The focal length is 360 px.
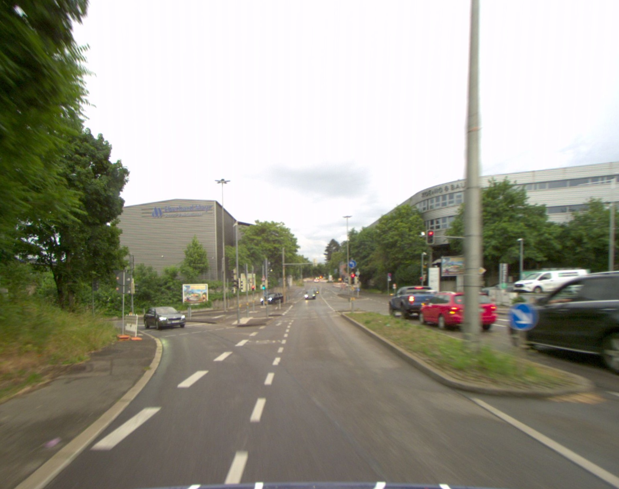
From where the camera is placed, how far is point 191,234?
188 ft

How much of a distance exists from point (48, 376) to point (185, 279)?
46.7m

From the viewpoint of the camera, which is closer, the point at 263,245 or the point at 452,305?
the point at 452,305

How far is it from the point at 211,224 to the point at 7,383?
53206 millimetres

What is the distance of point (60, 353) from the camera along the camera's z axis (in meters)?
8.82

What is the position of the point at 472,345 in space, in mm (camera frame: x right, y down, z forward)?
(3200, 2052, 7532)

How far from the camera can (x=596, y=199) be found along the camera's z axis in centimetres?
5314

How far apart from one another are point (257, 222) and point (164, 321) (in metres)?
51.9

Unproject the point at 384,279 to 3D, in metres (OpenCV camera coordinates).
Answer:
(14.05, 7.00, 72.60)

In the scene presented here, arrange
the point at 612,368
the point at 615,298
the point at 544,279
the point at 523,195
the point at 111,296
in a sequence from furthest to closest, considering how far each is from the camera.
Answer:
the point at 523,195 → the point at 111,296 → the point at 544,279 → the point at 615,298 → the point at 612,368

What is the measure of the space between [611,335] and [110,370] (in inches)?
401

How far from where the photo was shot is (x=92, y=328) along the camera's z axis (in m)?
12.1

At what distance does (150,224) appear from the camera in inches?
2261

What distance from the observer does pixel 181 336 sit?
17.0m

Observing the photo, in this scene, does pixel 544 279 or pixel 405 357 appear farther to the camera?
pixel 544 279

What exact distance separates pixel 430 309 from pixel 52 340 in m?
13.8

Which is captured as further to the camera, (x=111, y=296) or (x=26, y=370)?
(x=111, y=296)

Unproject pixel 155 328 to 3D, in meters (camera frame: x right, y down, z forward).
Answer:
(-10.61, 5.66, 22.90)

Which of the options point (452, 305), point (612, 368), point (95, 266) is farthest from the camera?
point (95, 266)

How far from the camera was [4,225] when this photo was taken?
27.8 feet

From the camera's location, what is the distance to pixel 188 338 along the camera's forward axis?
51.9 ft

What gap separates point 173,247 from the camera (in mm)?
57133

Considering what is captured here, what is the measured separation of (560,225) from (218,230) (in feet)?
153
